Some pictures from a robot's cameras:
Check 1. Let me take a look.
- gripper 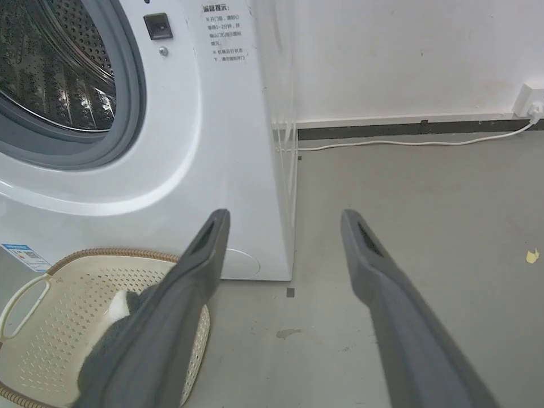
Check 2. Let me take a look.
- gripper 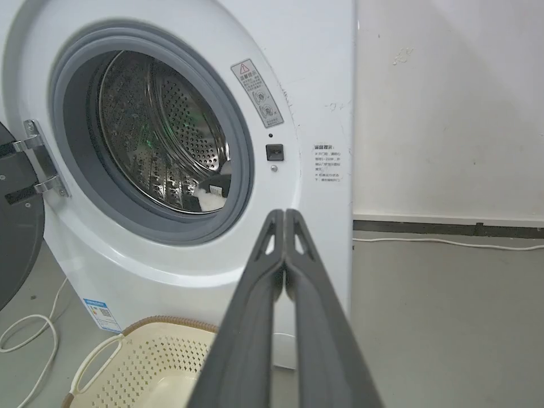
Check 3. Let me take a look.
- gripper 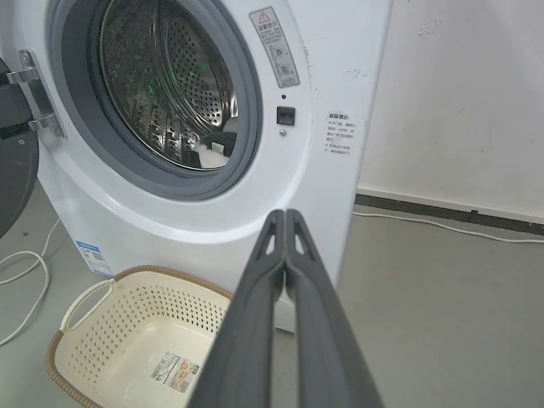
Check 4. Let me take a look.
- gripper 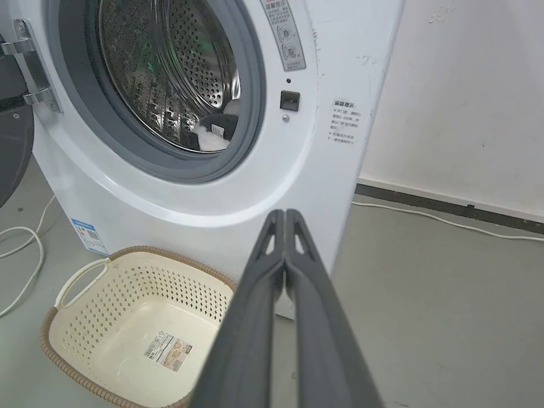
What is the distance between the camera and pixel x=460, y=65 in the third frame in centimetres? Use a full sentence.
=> The distance between the camera and pixel x=460, y=65 in the third frame comes out to 67.7 cm.
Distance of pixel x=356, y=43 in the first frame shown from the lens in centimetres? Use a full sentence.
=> Measured from the camera, pixel x=356, y=43 in the first frame shown is 72.3 cm away.
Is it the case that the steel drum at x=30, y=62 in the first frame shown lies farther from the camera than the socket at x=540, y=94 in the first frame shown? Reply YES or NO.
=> NO
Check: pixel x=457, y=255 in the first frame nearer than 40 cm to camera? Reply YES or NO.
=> NO
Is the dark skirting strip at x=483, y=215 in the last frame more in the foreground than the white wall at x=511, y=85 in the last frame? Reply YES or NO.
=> NO
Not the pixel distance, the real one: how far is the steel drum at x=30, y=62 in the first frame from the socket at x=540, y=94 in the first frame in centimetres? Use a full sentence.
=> Measured point to point, the steel drum at x=30, y=62 in the first frame and the socket at x=540, y=94 in the first frame are 121.4 cm apart.
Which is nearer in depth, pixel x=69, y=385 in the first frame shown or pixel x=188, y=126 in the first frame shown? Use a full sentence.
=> Checking pixel x=69, y=385 in the first frame shown against pixel x=188, y=126 in the first frame shown, the one with less depth is pixel x=188, y=126 in the first frame shown.
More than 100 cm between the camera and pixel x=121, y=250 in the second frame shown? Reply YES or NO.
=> NO
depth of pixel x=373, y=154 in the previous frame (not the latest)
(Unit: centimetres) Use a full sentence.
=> From the lens, pixel x=373, y=154 in the previous frame (not the latest) is about 85.2 cm away.
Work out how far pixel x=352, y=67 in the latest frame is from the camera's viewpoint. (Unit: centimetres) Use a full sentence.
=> From the lens, pixel x=352, y=67 in the latest frame is about 29.5 cm away.
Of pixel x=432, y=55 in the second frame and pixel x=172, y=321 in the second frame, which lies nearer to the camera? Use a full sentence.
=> In the depth comparison of pixel x=432, y=55 in the second frame and pixel x=172, y=321 in the second frame, the closer one is pixel x=172, y=321 in the second frame.
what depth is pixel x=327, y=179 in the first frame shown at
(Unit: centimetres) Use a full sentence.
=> Pixel x=327, y=179 in the first frame shown is at a depth of 79.1 cm.
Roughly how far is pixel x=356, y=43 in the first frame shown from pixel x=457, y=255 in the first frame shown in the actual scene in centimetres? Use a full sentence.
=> From pixel x=356, y=43 in the first frame shown to pixel x=457, y=255 in the first frame shown it is 56.8 cm.
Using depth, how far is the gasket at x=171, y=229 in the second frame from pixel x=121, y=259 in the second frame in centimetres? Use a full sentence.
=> The vector from the gasket at x=171, y=229 in the second frame to pixel x=121, y=259 in the second frame has a length of 13.7 cm.
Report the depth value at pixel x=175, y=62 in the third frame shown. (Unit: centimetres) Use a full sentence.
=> Pixel x=175, y=62 in the third frame shown appears at a camera distance of 66.2 cm.
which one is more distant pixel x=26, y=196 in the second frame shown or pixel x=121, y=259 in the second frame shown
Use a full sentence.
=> Looking at pixel x=26, y=196 in the second frame shown and pixel x=121, y=259 in the second frame shown, the one further back is pixel x=121, y=259 in the second frame shown.
